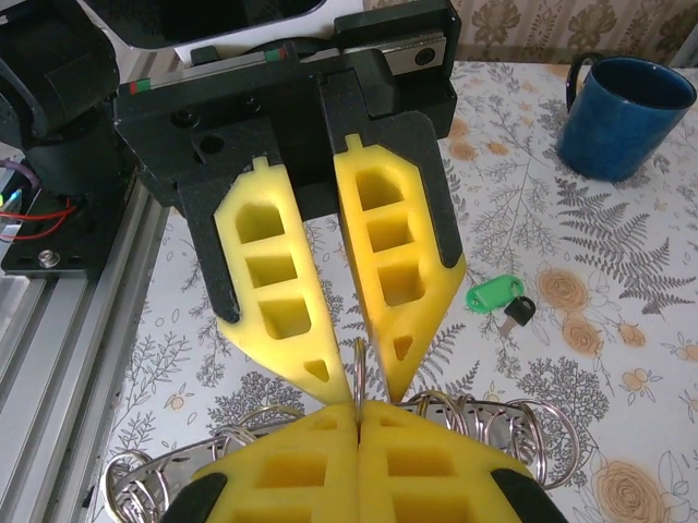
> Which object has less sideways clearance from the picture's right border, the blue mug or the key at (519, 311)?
the blue mug
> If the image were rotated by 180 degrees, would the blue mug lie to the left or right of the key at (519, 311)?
left
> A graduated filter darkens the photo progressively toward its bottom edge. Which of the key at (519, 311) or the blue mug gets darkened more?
the key
